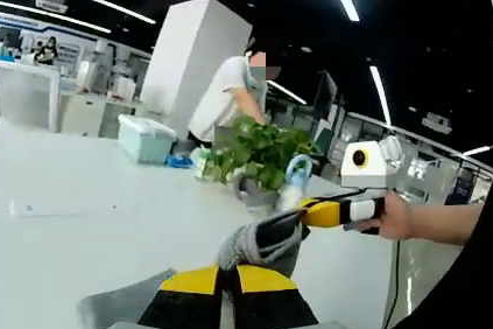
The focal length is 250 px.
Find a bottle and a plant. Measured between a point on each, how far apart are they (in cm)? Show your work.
Bottle: pixel (291, 190), depth ~ 81.4 cm
Plant: pixel (259, 148), depth ~ 82.3 cm
Gap across the image ~ 18.0 cm
Depth gap = 82.3 - 81.4 = 0.9 cm
Distance = sqrt(gap across the image**2 + depth gap**2) = sqrt(18.0**2 + 0.9**2) = 18.0 cm
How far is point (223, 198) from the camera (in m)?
0.785
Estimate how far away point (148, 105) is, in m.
3.657
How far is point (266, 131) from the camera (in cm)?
84.2
